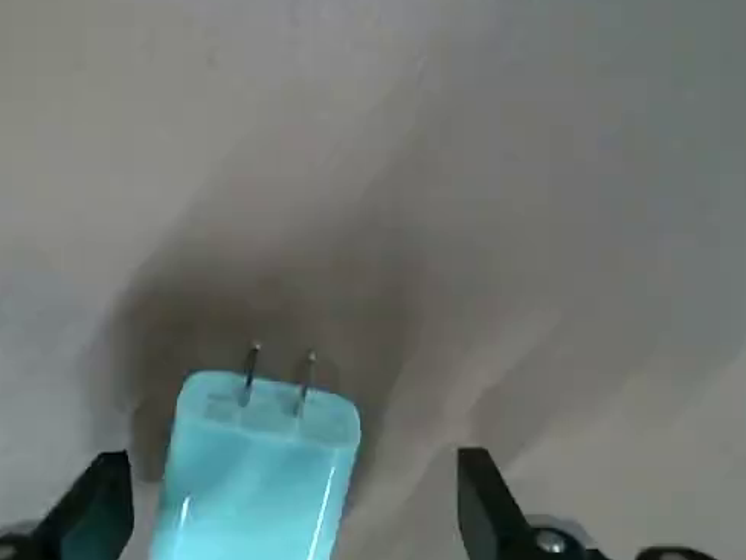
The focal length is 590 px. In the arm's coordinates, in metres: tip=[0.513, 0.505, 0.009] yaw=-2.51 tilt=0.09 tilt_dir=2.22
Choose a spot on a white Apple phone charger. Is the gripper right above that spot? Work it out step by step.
White Apple phone charger: at (255, 484)
Going straight down, the gripper lands at: (299, 456)
Offset right in the picture: about -0.008 m
Offset up in the picture: about 0.011 m (as if seen from straight overhead; perspective puts the point's pixel below the landing spot)
Picture right, in the arm's axes = (cos(yaw), sin(yaw)) = (cos(-2.51), sin(-2.51)) = (-0.807, -0.590)
Picture up, in the arm's axes = (-sin(yaw), cos(yaw)) = (0.590, -0.807)
Move = offset right * picture right + offset up * picture up = -0.008 * (-0.807, -0.590) + 0.011 * (0.590, -0.807) = (0.013, -0.004) m
Goal = tip + move = (0.513, 0.505) + (0.013, -0.004) = (0.526, 0.501) m
Length of the move = sqrt(0.013^2 + (-0.004)^2) = 0.014 m
Lined up (within 0.02 m)? 0.014 < 0.02, so yes
